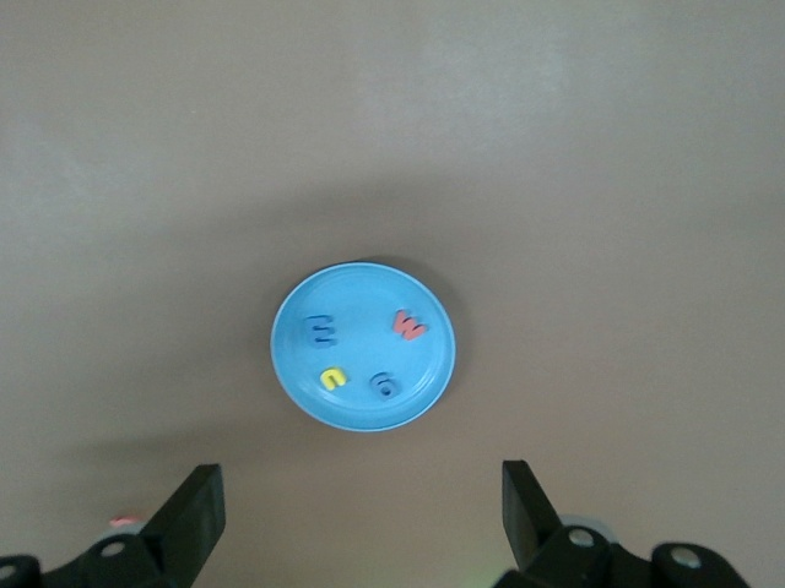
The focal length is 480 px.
The up/down offset of the blue plate @ (x=362, y=294) from the tool axis, in the end effector's frame, is 0.021 m up.
Along the tool axis, the blue plate @ (x=362, y=294) sits beyond the tool tip by 0.353 m.
Centering the tool tip on the blue plate @ (x=362, y=294) calls for a sideways translation of 0.021 m left.
